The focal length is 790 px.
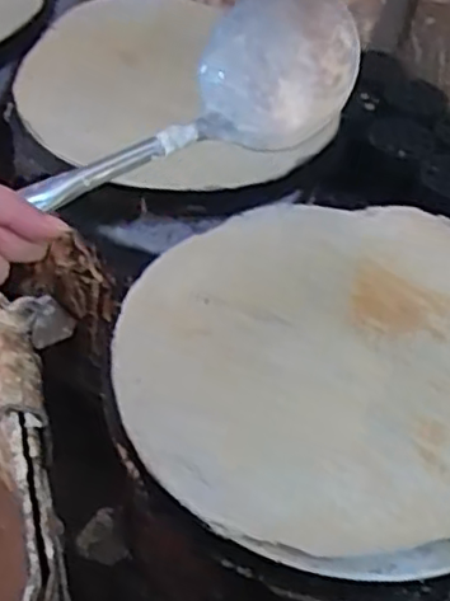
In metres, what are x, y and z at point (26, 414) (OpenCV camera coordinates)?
(-0.189, 0.109, 0.729)

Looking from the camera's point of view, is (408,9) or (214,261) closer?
(214,261)

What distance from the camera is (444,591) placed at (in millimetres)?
584

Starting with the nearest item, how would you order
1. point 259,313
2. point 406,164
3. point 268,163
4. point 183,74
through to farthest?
point 259,313
point 268,163
point 183,74
point 406,164

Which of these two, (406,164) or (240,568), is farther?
(406,164)

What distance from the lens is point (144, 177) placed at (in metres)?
0.843

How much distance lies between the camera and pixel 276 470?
60.8 centimetres

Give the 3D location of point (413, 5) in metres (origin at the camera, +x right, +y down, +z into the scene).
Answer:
(0.359, -0.566, 1.589)

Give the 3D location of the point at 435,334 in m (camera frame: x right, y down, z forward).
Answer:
(0.187, 0.032, 0.729)

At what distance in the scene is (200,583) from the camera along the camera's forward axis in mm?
678

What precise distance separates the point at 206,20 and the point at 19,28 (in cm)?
25.5

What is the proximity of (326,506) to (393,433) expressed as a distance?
9.5cm

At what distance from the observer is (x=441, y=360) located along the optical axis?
70.8 centimetres

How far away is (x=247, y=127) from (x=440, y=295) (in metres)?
0.347

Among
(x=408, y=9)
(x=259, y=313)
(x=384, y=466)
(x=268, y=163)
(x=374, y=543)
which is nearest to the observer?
(x=374, y=543)

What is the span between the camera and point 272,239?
0.808 meters

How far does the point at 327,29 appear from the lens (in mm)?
468

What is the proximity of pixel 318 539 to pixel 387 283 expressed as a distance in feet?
0.957

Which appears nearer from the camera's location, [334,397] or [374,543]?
[374,543]

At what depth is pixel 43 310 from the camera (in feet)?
3.541

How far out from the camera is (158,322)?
70.0 centimetres

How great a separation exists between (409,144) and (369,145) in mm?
66

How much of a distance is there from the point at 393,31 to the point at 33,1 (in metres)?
0.786
